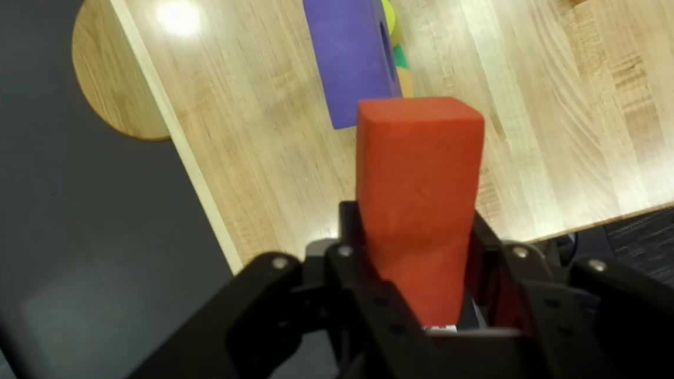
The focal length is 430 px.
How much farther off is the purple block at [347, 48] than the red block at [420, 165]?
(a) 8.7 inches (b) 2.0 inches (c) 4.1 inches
c
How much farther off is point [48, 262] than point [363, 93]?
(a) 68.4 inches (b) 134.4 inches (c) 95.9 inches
a
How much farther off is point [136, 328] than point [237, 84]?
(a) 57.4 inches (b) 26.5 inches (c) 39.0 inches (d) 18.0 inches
a
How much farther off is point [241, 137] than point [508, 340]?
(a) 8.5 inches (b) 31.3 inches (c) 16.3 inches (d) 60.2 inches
c
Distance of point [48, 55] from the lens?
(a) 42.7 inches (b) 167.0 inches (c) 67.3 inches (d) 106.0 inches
c
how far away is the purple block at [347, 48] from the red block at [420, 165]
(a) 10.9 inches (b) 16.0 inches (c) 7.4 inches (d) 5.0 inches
d
